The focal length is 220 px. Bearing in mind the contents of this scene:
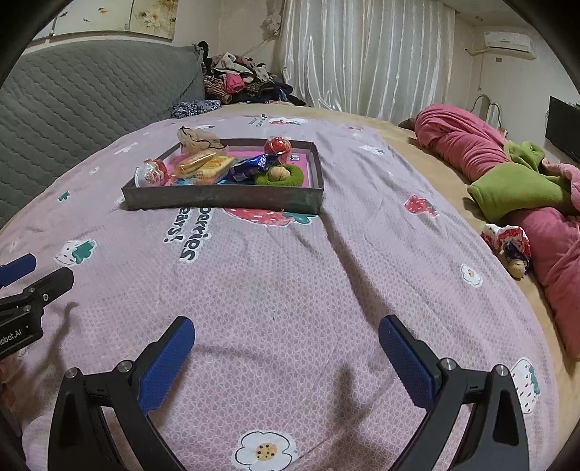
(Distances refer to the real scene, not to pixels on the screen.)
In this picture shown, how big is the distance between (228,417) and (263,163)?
0.314m

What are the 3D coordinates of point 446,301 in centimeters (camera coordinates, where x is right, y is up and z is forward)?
(14.7, -4.5, 16.6)

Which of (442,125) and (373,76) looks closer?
(442,125)

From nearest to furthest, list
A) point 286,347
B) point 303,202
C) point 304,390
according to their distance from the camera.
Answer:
1. point 304,390
2. point 286,347
3. point 303,202

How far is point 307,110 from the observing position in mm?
1175

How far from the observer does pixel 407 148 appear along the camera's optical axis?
67.1 centimetres

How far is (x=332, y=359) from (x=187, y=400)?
96 millimetres

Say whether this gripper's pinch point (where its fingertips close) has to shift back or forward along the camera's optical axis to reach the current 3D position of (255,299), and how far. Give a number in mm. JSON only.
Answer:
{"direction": "forward", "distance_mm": 34}

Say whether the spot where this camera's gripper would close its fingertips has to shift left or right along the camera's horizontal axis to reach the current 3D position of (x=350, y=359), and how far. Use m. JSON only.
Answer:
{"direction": "right", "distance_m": 0.041}

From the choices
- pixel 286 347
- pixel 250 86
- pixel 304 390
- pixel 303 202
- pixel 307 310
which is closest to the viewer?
pixel 304 390

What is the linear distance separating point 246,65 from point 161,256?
7.109 feet

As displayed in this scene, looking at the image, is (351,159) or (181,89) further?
(181,89)

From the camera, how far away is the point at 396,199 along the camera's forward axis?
31.8cm

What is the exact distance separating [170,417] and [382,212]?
0.314 m

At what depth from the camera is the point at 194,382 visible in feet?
0.362

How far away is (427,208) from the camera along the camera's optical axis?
0.308m

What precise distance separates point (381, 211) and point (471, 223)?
230 millimetres

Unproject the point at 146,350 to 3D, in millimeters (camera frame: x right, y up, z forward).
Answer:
(-59, -41, 72)

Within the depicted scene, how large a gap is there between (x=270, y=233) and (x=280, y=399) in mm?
165

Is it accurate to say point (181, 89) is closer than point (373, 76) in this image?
Yes

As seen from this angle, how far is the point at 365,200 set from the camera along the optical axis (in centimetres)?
30.8

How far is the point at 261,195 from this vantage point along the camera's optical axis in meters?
0.273

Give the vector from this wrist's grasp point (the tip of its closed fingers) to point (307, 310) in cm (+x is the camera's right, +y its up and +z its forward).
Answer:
(1.3, -0.5, 3.1)

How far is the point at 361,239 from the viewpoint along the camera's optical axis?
0.752ft

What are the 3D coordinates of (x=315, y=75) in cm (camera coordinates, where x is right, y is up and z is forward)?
(29.4, 193.8, 183.3)

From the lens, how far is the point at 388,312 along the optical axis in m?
0.154

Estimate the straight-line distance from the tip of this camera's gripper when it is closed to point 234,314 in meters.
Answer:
0.046
